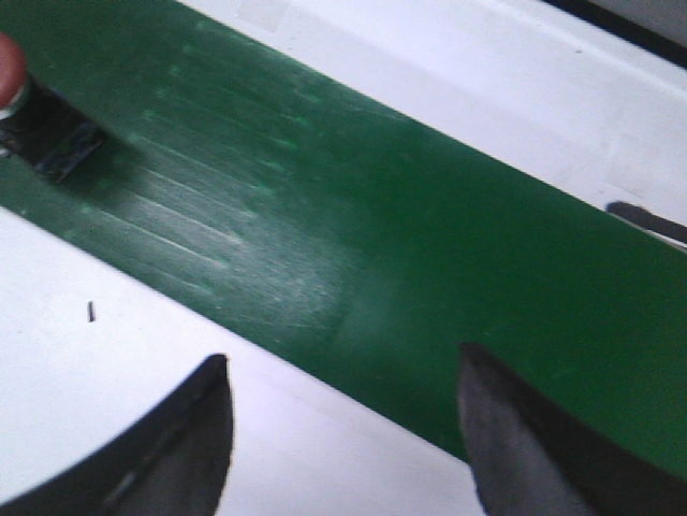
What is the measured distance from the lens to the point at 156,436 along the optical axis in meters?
0.082

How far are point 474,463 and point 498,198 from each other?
7.42 inches

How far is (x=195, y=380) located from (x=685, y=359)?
0.264 meters

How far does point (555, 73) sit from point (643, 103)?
0.065 meters

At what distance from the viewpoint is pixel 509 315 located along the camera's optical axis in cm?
26.8

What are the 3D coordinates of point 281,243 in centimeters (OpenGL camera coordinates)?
(-3.0, 0.1, -27.1)

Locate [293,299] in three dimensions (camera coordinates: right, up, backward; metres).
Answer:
(-0.023, -0.027, -0.265)

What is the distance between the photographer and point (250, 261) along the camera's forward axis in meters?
0.268

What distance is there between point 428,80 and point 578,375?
0.218 metres

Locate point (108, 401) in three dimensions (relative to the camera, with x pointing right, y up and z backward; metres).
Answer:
(-0.137, -0.092, -0.317)

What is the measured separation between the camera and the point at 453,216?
278 mm

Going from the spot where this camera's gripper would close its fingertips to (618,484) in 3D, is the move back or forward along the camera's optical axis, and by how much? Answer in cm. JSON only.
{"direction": "back", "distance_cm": 5.2}

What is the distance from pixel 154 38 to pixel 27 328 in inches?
7.41

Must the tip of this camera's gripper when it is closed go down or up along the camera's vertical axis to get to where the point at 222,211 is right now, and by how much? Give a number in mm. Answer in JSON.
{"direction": "up", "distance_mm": 50}

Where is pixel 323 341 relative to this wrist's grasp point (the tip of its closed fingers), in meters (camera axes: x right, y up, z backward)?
(-0.011, -0.015, -0.145)

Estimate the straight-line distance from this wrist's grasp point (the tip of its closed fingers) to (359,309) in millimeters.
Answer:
149

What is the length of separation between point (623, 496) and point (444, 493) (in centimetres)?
27.9

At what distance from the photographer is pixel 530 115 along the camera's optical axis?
370 mm

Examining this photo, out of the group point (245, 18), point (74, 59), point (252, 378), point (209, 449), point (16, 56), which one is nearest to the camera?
point (209, 449)

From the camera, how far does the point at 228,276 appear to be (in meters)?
0.265

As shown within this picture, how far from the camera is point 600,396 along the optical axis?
10.31 inches

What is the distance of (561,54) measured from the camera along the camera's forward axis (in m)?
0.382

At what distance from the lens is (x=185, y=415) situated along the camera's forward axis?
9.2 centimetres

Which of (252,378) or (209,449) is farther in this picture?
(252,378)

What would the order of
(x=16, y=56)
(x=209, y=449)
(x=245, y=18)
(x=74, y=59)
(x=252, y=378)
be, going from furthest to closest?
(x=245, y=18) > (x=252, y=378) > (x=74, y=59) > (x=16, y=56) > (x=209, y=449)

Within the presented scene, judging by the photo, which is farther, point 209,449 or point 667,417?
point 667,417

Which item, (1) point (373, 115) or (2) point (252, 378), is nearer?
(1) point (373, 115)
